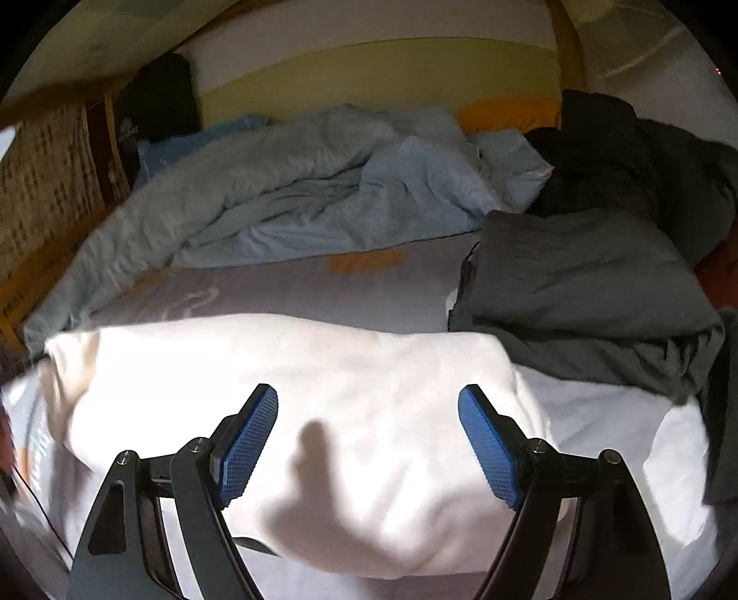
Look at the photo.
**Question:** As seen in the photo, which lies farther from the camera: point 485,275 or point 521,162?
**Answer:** Point 521,162.

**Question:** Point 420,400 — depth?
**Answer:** 15.5 cm from the camera.

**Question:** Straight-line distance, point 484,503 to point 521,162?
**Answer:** It comes to 72.0 cm.

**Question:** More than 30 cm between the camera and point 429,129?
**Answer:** Yes.

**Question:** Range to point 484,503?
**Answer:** Maybe 10.7 cm.

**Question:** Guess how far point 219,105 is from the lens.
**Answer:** The camera is 78.7 cm from point 219,105.

